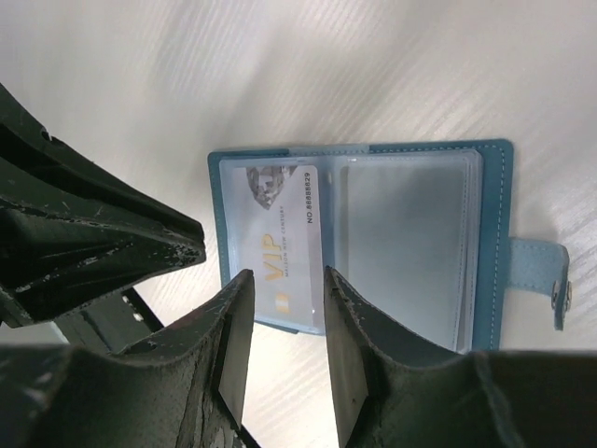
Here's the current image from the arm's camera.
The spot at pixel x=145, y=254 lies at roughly 171 mm from the camera.
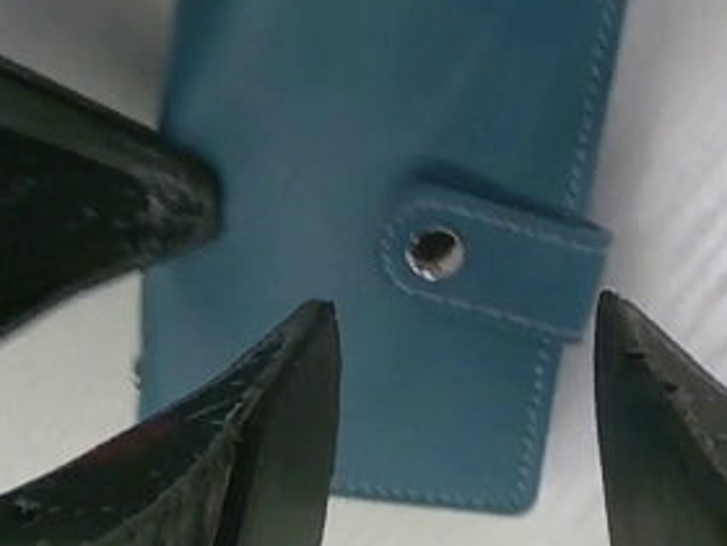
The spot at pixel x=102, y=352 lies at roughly 221 mm from the camera.
